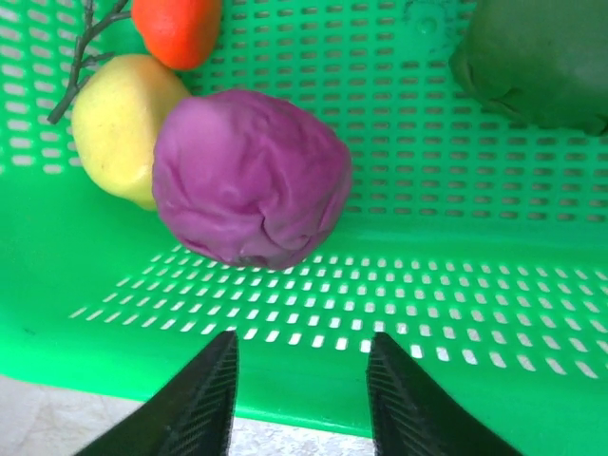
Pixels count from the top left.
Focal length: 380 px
If paint floods the photo upward from the bottom, does the yellow fruit at x=123, y=104 stay clear of it longer than the orange toy fruit at x=178, y=28?

No.

To keep the part of the green basket at x=465, y=251 in the shot while discarding one half, left or right, which half goes?

Left.

If a printed copy of the photo were rotated by 180 degrees once, where would the green basket at x=465, y=251 be, left or right?

Left.

